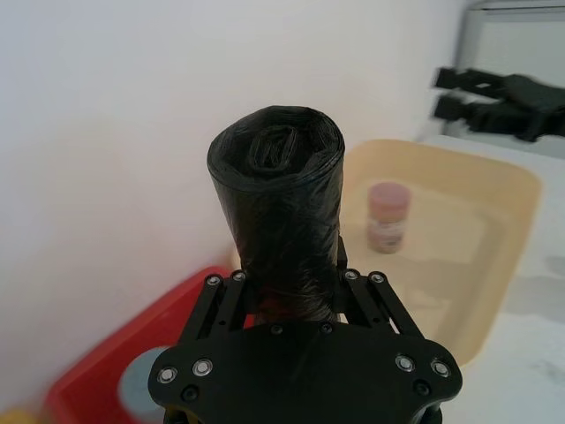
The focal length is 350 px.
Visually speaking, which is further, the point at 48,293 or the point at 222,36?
the point at 222,36

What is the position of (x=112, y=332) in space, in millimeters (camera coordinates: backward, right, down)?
(-300, -147, 104)

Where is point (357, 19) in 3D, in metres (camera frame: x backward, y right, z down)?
(-0.430, 0.094, -0.241)

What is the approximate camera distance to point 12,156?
21.0 centimetres

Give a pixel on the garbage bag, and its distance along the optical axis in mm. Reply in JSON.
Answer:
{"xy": [283, 213], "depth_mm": 111}

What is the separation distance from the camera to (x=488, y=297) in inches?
14.63

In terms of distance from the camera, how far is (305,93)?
1.337 ft

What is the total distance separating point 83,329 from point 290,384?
0.246 meters

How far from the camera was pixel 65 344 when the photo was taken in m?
0.269

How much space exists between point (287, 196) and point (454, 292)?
37.1 centimetres

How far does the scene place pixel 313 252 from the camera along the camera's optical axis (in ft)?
0.427

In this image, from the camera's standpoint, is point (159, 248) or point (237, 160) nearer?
point (237, 160)

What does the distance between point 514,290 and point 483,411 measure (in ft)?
0.515

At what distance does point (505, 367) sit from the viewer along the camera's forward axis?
0.327 meters

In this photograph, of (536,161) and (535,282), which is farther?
(536,161)

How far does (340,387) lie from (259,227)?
0.054 metres

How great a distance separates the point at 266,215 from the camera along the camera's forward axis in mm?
113

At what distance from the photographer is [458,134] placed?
0.741 meters
